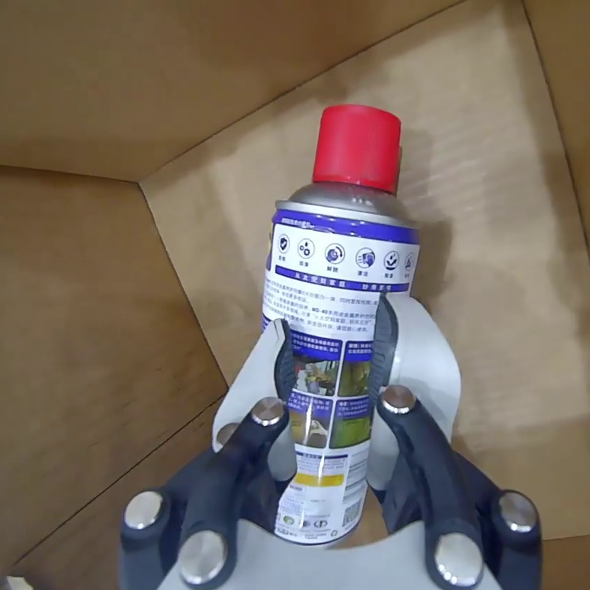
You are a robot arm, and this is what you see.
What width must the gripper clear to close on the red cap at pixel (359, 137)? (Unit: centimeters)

about 2.9 centimeters

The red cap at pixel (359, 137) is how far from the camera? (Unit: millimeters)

about 112 millimeters

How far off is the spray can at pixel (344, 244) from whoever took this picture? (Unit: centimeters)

about 10.4 centimeters

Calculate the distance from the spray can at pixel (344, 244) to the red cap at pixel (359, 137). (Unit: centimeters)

about 3.9 centimeters

